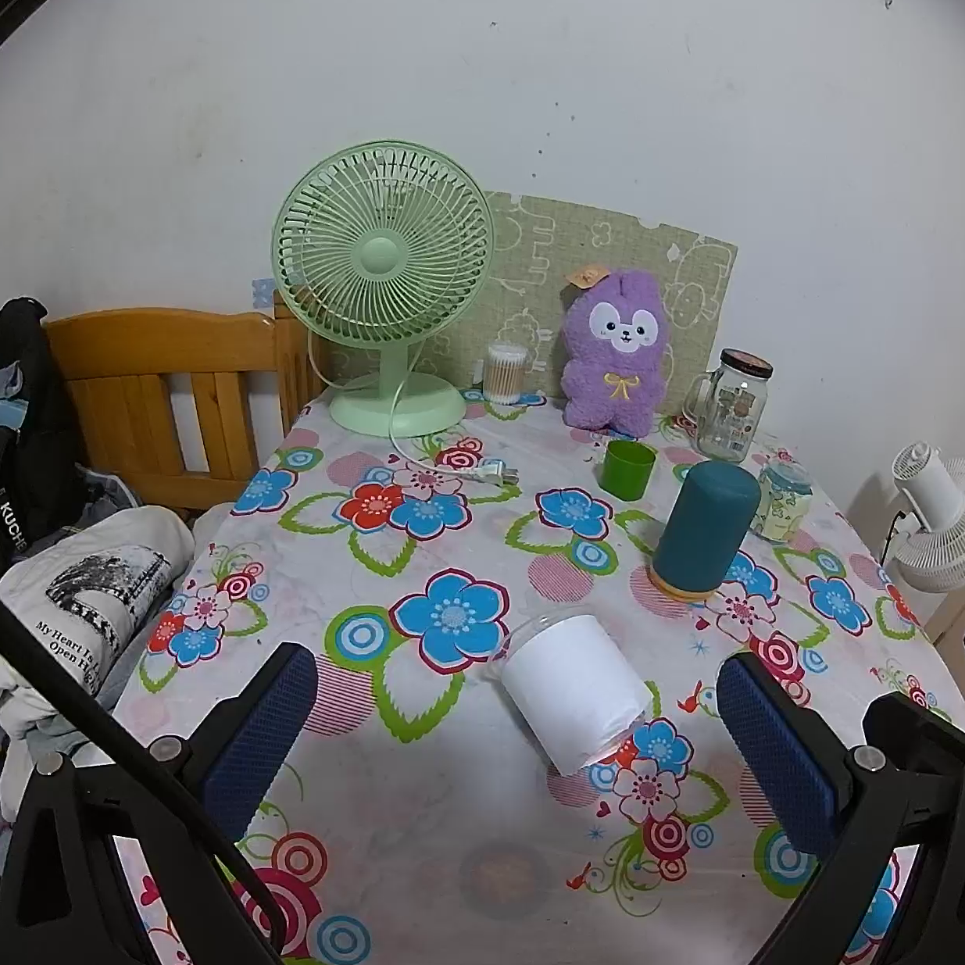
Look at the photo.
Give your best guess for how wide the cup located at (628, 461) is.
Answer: 4.9 cm.
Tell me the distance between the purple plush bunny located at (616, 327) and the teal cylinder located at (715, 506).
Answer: 32.9 cm.
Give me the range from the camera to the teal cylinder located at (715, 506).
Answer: 32.8 cm.
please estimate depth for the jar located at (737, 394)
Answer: 55.1 cm.
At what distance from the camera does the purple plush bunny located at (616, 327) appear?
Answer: 56.3 cm.
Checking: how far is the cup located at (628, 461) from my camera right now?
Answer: 50.6 cm.
